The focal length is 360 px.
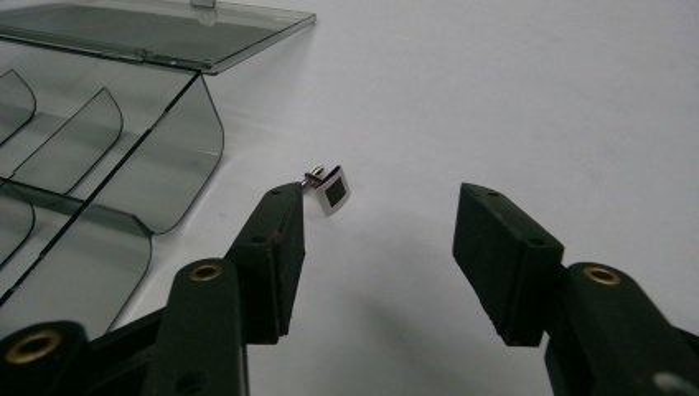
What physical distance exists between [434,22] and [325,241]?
0.585 ft

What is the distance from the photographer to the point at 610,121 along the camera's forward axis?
0.600ft

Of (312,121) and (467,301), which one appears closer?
(467,301)

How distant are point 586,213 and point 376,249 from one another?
0.301 ft

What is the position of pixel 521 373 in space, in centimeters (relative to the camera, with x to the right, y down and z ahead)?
(5.8, 5.8, 11.8)

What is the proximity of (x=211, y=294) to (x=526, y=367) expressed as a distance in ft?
0.36

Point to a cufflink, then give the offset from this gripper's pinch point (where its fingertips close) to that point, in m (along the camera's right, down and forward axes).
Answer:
(330, 188), offset (-0.016, -0.012, 0.037)

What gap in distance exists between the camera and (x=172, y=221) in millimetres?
152

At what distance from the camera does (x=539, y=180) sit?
0.16 meters

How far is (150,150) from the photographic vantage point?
129 millimetres

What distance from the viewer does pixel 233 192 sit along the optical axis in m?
0.16

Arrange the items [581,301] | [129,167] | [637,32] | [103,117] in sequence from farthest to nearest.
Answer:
[637,32]
[103,117]
[129,167]
[581,301]

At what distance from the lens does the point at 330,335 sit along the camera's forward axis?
0.13 meters

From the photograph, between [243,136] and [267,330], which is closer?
[267,330]

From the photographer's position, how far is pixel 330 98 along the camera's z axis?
200 millimetres

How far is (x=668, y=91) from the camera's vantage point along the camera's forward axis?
0.636 ft

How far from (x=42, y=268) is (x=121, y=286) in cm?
3.5

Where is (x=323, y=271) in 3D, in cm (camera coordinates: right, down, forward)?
(-0.9, 2.8, 14.1)
